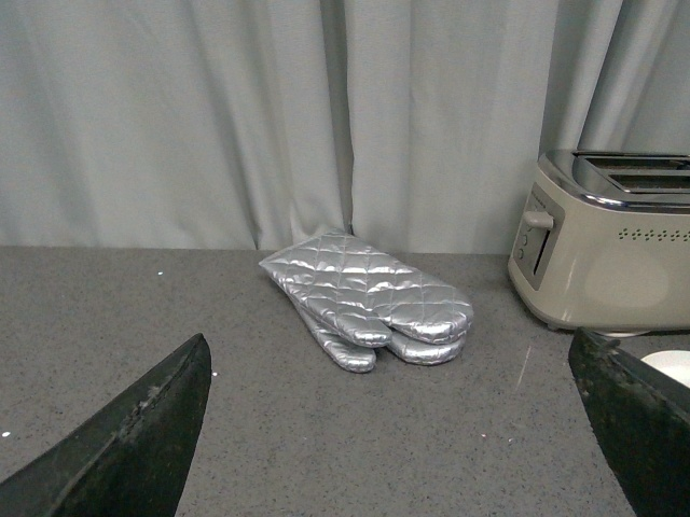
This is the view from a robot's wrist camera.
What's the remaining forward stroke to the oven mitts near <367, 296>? approximately 373 mm
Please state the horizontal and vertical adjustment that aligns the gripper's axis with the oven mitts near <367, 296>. right by 19 mm; down by 241 mm
